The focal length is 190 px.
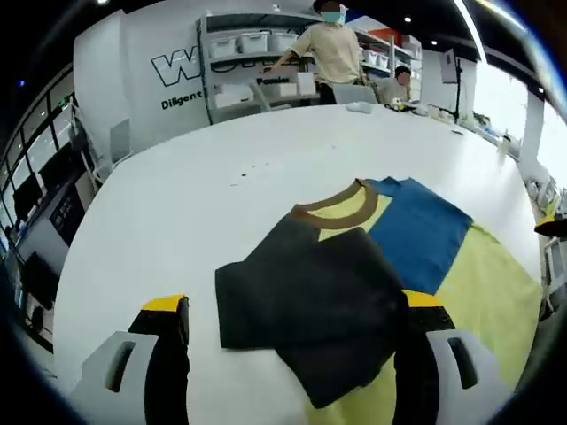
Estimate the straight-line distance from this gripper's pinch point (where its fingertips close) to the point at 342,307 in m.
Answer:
0.06

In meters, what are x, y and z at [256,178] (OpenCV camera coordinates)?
(-0.055, -0.060, 0.325)

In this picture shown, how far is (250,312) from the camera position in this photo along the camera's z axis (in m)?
0.14

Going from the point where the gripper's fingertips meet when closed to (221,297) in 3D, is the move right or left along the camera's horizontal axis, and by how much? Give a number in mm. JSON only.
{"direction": "left", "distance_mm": 59}

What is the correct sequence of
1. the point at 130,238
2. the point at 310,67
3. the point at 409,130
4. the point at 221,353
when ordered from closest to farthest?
1. the point at 221,353
2. the point at 130,238
3. the point at 409,130
4. the point at 310,67

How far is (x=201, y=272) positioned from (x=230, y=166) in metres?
0.25

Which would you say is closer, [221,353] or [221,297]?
[221,353]

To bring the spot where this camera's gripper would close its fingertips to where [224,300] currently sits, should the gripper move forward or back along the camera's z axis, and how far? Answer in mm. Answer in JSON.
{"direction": "forward", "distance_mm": 30}

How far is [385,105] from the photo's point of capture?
106.3 cm

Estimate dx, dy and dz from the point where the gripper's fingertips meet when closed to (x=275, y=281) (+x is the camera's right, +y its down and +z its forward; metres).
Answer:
(-0.009, 0.014, 0.045)

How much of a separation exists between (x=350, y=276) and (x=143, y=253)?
0.26 meters

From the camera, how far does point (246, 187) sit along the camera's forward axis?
0.31 metres

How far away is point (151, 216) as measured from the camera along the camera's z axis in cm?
26.4

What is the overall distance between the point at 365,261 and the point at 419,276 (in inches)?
2.58

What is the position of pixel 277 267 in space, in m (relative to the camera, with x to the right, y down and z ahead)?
(-0.010, 0.055, 0.180)

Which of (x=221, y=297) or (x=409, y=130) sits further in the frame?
(x=409, y=130)

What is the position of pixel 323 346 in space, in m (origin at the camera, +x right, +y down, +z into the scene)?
(0.028, 0.103, 0.116)

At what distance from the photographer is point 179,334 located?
0.06 m

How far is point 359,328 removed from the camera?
0.406 ft

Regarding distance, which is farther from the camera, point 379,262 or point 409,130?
point 409,130

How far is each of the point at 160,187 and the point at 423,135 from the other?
863mm

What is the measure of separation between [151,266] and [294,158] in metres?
0.32

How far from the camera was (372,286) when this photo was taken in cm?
15.1

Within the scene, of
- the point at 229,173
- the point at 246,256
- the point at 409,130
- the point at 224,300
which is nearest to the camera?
the point at 224,300

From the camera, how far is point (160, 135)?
1808 mm

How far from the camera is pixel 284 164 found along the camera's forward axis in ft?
1.18

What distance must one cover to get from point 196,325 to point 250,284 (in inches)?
2.69
